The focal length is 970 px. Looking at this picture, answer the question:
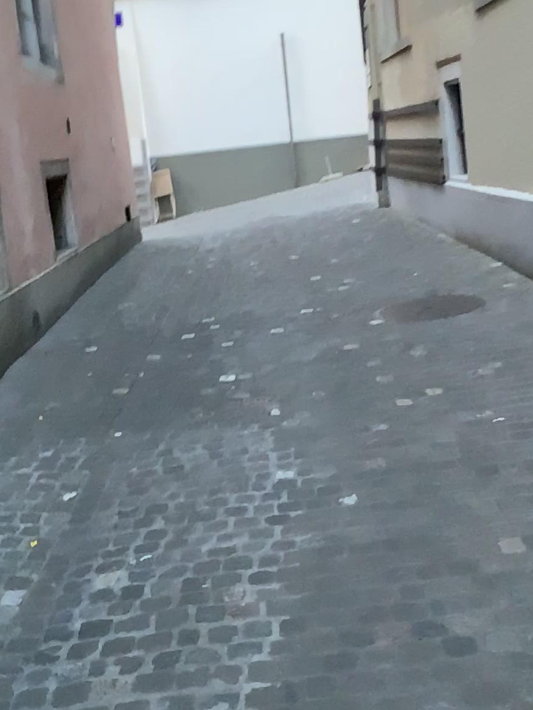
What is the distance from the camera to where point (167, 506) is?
12.0 ft

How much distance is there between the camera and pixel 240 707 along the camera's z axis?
8.00 feet

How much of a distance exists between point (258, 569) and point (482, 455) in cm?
109

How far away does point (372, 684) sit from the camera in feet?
8.07

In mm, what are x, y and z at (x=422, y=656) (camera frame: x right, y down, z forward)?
(393, 754, 2542)

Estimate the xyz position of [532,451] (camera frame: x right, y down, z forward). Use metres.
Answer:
(0.99, 0.36, 3.70)

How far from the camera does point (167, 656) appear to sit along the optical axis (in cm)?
268

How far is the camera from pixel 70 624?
2.89 m

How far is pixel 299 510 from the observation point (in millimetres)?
3481

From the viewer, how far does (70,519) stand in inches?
143

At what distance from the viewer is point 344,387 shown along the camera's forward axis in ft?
15.8

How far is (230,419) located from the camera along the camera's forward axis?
458cm

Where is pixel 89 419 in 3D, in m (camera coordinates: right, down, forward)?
(-0.87, 0.31, 4.83)
